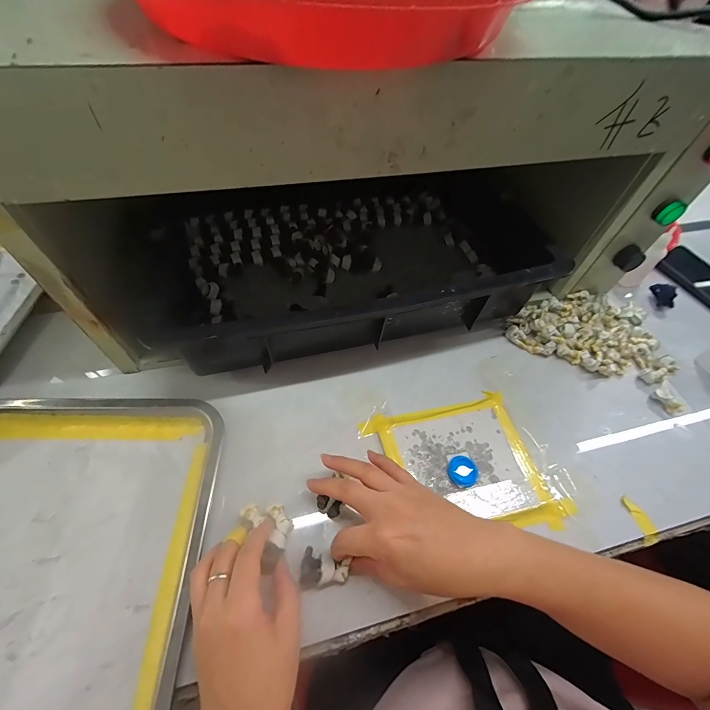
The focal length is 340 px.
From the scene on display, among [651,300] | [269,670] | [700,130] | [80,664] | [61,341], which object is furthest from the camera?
[651,300]

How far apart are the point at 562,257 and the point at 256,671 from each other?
459 mm

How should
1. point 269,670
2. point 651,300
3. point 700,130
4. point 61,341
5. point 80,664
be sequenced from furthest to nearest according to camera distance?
point 651,300 > point 61,341 > point 700,130 > point 80,664 > point 269,670

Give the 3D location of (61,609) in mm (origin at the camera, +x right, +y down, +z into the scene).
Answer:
(-227, 196, 265)

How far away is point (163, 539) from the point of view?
0.976 ft

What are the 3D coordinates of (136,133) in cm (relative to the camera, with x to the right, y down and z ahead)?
(-13.3, -13.5, 20.9)

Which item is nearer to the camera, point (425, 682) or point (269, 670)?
point (269, 670)

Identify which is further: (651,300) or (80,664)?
(651,300)

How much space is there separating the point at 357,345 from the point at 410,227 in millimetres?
248

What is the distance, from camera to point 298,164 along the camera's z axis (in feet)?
0.815

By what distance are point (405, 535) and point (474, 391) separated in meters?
0.210

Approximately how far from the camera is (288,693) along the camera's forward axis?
8.75 inches

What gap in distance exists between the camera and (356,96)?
0.743ft

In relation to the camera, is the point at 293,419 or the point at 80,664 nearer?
the point at 80,664

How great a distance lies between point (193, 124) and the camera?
0.213m

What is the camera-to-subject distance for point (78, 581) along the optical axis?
0.275 meters

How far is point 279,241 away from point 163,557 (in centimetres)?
38.8

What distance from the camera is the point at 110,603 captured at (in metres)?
0.268

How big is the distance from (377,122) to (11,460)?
0.440 m

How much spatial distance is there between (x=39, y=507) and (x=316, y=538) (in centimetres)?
24.9

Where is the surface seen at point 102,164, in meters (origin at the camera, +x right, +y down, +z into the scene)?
(-0.159, -0.120, 0.217)

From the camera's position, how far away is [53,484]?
317 mm

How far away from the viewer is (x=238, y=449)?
34.5cm
